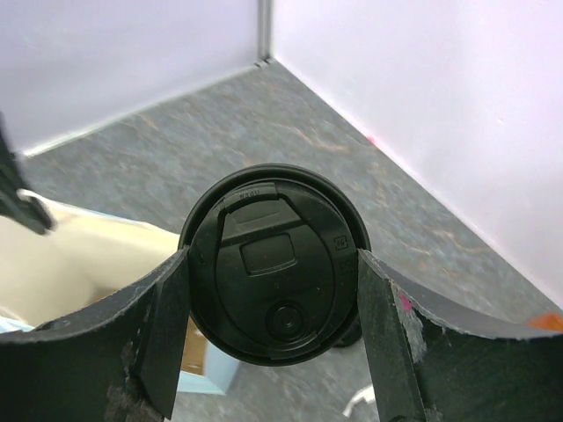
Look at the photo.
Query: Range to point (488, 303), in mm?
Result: 572 mm
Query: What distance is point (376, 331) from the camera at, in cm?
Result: 11.7 cm
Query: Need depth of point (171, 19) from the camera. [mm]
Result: 750 mm
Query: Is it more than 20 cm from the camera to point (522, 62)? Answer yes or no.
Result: Yes
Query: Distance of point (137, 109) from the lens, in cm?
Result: 78.9 cm
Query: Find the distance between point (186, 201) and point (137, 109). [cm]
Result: 30.0 cm
